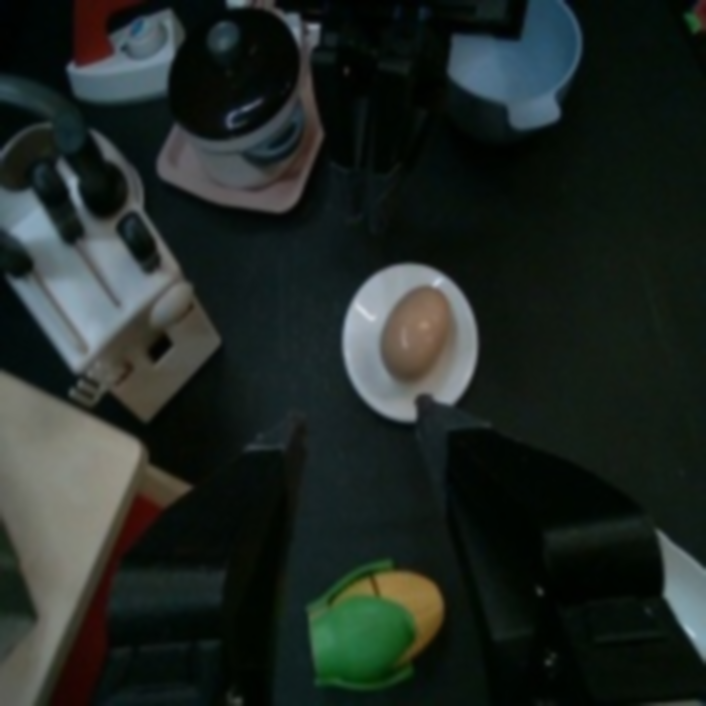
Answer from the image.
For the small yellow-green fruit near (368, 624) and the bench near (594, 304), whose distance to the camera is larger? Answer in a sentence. Measured from the camera, the farther of the small yellow-green fruit near (368, 624) and the bench near (594, 304) is the bench.
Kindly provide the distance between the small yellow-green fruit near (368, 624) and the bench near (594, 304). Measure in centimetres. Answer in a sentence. Between the small yellow-green fruit near (368, 624) and the bench near (594, 304), the distance is 23.6 centimetres.
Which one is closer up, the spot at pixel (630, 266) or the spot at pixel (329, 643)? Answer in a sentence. Between the spot at pixel (630, 266) and the spot at pixel (329, 643), the one more in the foreground is the spot at pixel (329, 643).
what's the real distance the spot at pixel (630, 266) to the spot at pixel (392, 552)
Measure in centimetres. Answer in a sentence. Taking depth into account, the spot at pixel (630, 266) and the spot at pixel (392, 552) are 24.4 centimetres apart.
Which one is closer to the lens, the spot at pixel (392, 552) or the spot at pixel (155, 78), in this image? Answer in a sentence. In the comparison between the spot at pixel (392, 552) and the spot at pixel (155, 78), the closer to the camera is the spot at pixel (392, 552).
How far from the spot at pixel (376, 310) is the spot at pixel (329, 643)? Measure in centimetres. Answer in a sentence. The Euclidean distance from the spot at pixel (329, 643) to the spot at pixel (376, 310) measures 17.3 centimetres.
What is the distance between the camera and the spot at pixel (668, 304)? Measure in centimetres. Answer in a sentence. The depth of the spot at pixel (668, 304) is 31.8 centimetres.
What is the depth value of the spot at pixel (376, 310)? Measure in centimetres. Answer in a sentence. The spot at pixel (376, 310) is at a depth of 32.7 centimetres.
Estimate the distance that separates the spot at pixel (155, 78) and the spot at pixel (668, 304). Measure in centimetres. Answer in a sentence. The real-world distance between the spot at pixel (155, 78) and the spot at pixel (668, 304) is approximately 49.6 centimetres.
